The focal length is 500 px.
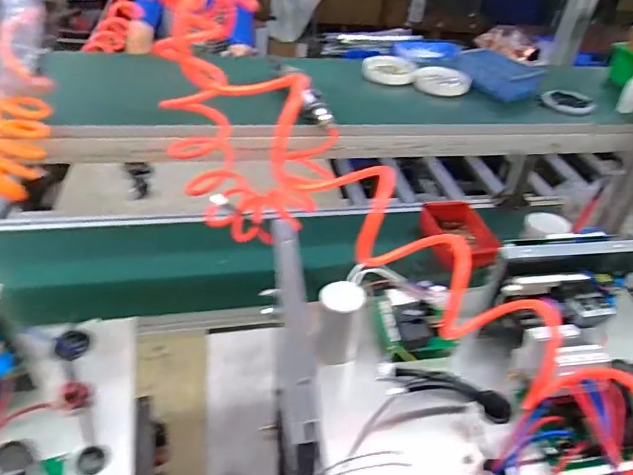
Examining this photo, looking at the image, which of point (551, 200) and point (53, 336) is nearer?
point (53, 336)

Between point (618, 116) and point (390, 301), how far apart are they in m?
0.688

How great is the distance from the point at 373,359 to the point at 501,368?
0.162m

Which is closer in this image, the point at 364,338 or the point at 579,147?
the point at 364,338

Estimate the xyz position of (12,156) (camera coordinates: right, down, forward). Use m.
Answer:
(-0.407, -0.108, 0.704)

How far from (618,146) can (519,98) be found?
0.211 metres

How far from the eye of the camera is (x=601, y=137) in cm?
85.9

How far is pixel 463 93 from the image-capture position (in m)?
0.933

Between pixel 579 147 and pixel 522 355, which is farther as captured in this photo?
pixel 579 147

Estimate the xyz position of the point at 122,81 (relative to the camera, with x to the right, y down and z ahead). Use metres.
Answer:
(-0.346, -0.281, 0.926)

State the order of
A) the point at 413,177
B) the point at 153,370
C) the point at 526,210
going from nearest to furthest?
the point at 153,370, the point at 526,210, the point at 413,177

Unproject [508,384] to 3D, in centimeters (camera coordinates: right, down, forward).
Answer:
(22.8, 17.4, 57.5)

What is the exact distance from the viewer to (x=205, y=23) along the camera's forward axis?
60.3cm

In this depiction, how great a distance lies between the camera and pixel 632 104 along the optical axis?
3.012 ft

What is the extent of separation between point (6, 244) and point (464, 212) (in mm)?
1137

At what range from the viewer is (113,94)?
36.70 inches

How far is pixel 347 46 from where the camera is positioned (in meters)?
2.218

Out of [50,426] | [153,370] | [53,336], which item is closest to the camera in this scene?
[50,426]

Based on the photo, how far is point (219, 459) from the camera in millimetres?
780

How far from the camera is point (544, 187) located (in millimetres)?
1563

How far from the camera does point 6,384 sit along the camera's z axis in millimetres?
514

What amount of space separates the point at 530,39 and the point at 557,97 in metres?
1.457

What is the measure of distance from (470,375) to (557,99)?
59.2 cm
